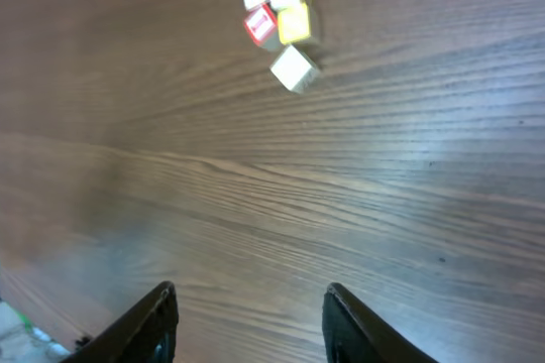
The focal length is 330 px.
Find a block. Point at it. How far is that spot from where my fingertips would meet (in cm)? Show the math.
Where the fingertips would meet: pixel (247, 300), depth ~ 9.5 cm
Block: pixel (295, 70), depth ~ 30.5 cm
Ahead = object depth - fingertip depth = 30.5 - 9.5 = 21.0 cm
Right of the fingertips ~ 4.4 cm
Down from the fingertips ~ -13.8 cm
Distance = sqrt(ahead**2 + right**2 + down**2) = sqrt(21.0**2 + 4.4**2 + (-13.8)**2) = 25.5 cm
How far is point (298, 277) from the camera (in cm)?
35.5
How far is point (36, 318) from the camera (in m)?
0.741
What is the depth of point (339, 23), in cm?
30.7
